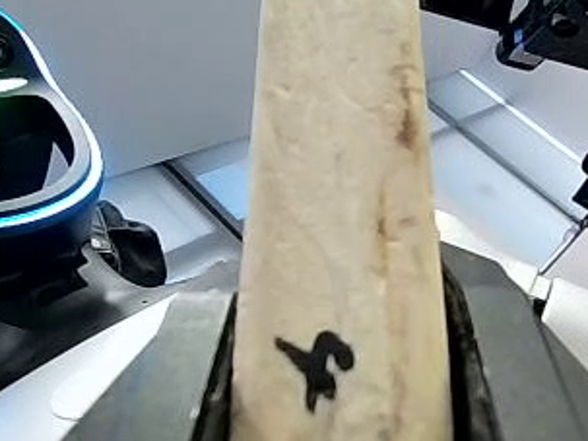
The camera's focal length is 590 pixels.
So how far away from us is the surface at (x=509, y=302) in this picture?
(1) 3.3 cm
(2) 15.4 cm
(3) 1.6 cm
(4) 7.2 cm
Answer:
4
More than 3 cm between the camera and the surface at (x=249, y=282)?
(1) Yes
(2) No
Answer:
1
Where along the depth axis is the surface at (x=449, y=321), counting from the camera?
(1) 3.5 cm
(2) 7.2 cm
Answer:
2
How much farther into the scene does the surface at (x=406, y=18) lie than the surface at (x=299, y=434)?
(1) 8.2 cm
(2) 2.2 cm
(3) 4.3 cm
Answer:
2
